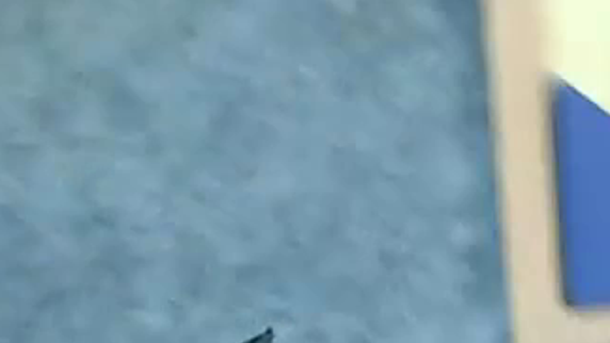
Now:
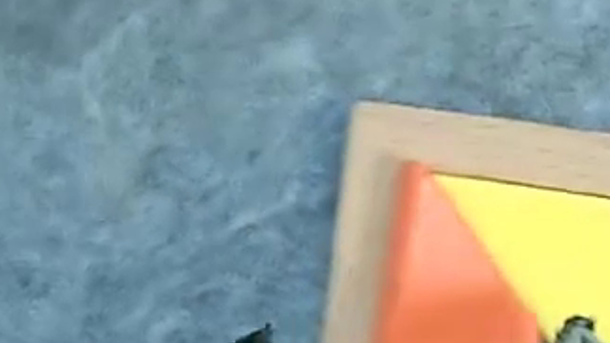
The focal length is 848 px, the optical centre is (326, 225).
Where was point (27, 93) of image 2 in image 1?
out of view
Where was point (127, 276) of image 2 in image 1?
out of view
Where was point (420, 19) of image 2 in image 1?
out of view
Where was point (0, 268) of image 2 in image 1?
out of view
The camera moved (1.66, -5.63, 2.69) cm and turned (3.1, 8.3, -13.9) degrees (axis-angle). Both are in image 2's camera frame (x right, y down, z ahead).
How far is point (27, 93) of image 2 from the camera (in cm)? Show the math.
In image 1: out of view, so can't triangulate
Depth ≈ 14.7 cm
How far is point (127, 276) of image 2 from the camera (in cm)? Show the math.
In image 1: out of view, so can't triangulate
Depth ≈ 14.9 cm
